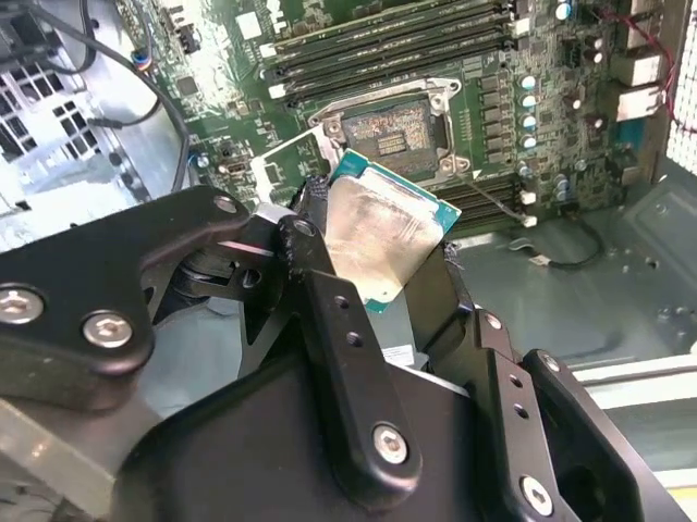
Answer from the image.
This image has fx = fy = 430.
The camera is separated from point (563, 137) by thirty centimetres.
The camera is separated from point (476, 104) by twenty-nine centimetres.
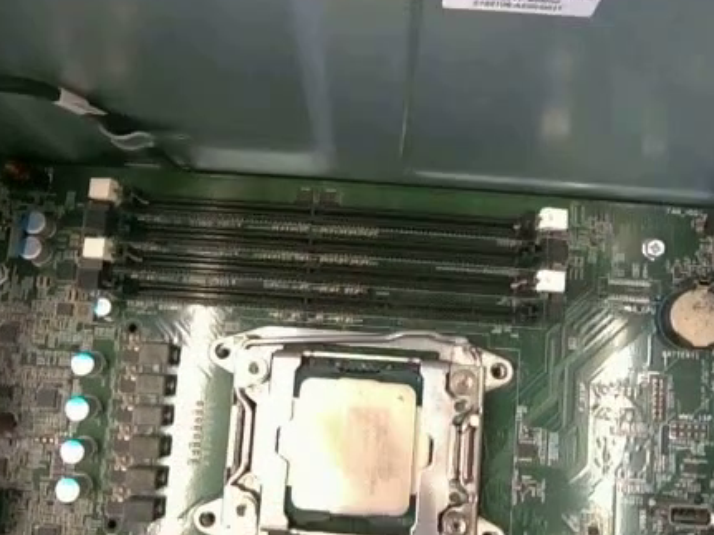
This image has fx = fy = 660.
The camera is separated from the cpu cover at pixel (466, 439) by twenty-one centimetres.
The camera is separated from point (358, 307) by twenty-two centimetres.
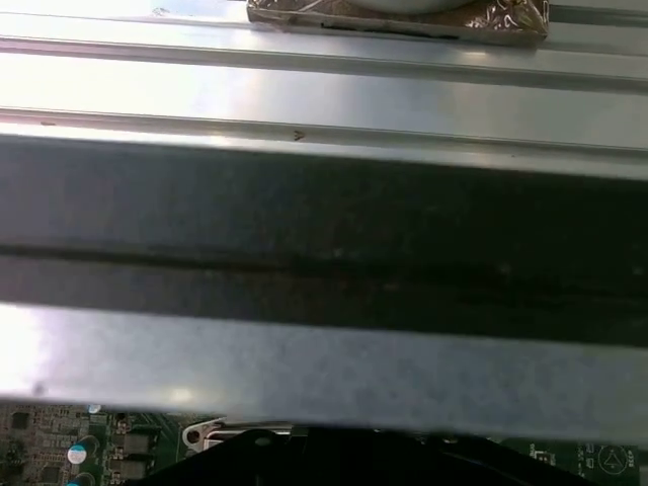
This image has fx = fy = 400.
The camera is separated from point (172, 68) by twenty-one centimetres.
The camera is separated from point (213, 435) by seventeen centimetres.
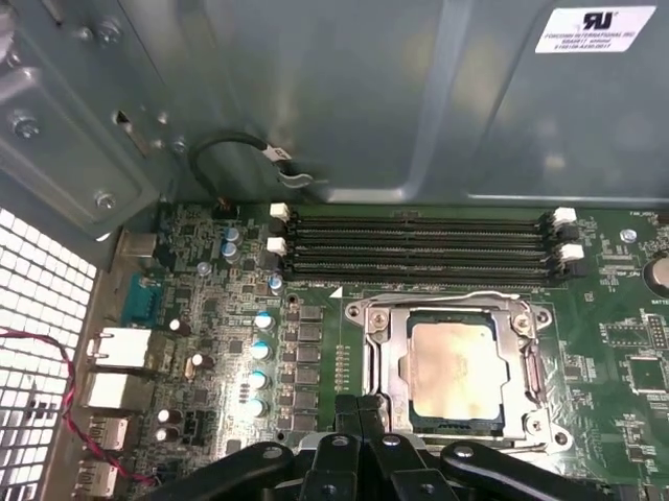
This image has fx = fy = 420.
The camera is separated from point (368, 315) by twenty-one centimetres.
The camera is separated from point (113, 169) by sixteen centimetres.
